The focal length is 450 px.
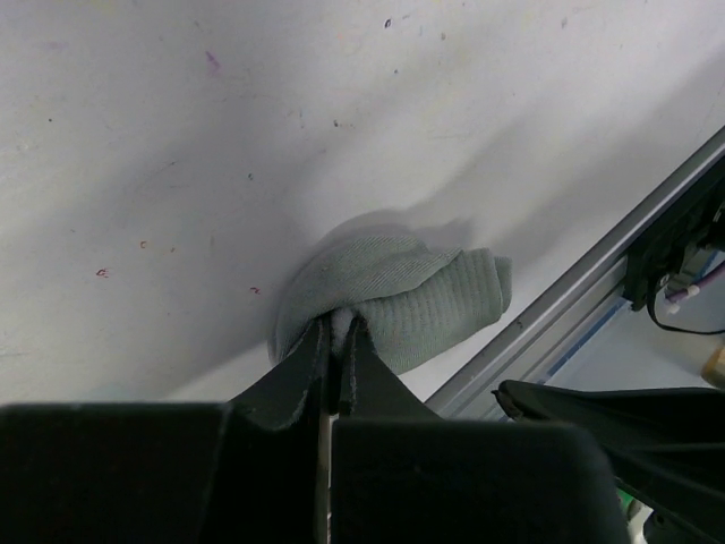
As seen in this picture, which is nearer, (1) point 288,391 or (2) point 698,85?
(1) point 288,391

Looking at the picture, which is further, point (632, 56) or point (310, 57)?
point (632, 56)

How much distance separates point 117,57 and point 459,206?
12.6cm

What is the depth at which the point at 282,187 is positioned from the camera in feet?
0.424

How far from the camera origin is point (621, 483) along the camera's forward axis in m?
0.110

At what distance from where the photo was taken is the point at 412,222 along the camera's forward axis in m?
0.167

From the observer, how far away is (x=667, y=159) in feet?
0.877

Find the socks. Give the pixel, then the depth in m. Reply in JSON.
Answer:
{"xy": [412, 296], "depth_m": 0.151}

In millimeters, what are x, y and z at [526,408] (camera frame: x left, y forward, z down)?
(-47, 125, 38)

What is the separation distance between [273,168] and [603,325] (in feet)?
0.933

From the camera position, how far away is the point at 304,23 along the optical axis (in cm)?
11.1

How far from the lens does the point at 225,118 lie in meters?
0.111

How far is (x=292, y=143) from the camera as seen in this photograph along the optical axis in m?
0.125

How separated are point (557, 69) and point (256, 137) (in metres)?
0.128

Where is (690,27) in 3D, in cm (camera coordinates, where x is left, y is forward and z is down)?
(-16.1, 21.5, -12.1)

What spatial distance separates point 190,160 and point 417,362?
99mm

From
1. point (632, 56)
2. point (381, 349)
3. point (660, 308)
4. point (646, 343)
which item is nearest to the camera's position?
point (381, 349)

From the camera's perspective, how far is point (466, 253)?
0.528 ft
